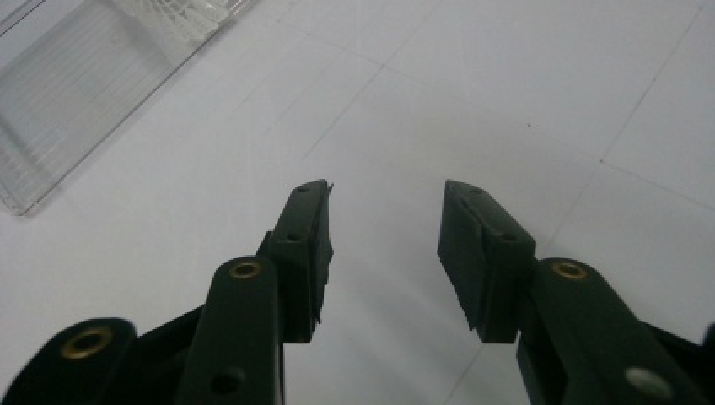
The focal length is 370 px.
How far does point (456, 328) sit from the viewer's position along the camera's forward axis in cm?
14.3

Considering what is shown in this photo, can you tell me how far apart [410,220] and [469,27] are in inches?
4.78

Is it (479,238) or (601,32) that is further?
(601,32)

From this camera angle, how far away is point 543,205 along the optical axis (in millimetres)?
156

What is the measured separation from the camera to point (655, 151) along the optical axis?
156mm

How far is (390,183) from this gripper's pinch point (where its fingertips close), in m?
0.07

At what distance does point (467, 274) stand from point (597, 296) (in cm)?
2.8

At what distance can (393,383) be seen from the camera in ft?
0.46

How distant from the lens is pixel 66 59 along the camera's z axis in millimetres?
281

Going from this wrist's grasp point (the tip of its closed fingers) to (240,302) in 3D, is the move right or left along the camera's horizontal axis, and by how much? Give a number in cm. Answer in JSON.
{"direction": "left", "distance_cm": 2.9}

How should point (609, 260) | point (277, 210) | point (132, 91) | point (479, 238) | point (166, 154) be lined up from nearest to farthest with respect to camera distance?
point (479, 238) < point (609, 260) < point (277, 210) < point (166, 154) < point (132, 91)

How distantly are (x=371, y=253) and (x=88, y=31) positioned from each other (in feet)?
0.99

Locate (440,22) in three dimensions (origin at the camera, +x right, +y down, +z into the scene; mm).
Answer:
(49, -105, 214)

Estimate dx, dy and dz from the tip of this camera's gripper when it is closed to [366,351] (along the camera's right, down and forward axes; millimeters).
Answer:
(-5, 54, 35)

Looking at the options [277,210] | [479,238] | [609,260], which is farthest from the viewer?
[277,210]

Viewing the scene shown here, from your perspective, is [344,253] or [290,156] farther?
[290,156]

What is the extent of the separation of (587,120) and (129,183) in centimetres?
24.7

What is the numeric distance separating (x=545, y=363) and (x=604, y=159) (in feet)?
0.43

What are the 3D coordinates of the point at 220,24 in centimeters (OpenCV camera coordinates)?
(-9.6, -12.5, 25.5)

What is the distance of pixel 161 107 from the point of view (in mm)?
236

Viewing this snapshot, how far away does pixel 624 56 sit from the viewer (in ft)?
0.58

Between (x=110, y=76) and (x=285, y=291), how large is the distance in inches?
10.48

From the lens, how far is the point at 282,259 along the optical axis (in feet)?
0.25

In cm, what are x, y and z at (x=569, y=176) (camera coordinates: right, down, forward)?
(9.2, -1.1, 15.9)

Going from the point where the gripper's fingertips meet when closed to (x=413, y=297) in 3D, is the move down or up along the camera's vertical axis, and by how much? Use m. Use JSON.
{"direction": "down", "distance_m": 0.033}

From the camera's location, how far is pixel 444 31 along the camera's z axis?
21.0cm

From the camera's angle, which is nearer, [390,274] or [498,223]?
[498,223]
